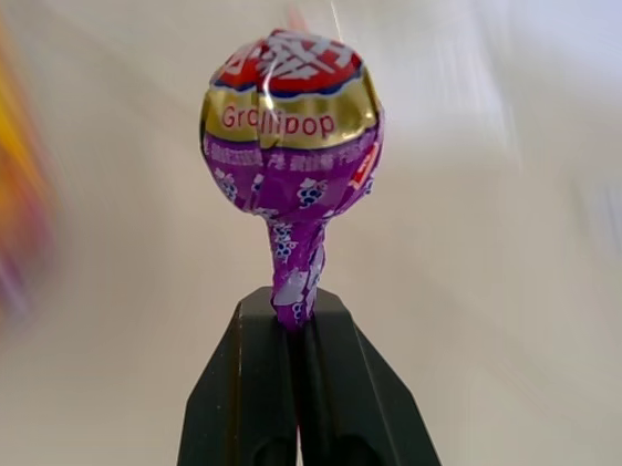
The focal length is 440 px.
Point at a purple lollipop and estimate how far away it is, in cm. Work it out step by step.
Pixel: (291, 132)
Endpoints: (233, 203), (382, 133)
Apparent size = √((382 − 233)² + (203 − 133)²) = 165 px
Physical size ≈ 2.5 cm
Depth = focal length × physical size / apparent size = 440 × 2.5 / 165 = 6.7 cm
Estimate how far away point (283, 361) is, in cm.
6.9
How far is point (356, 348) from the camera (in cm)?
7.1
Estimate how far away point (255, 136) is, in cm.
6.4
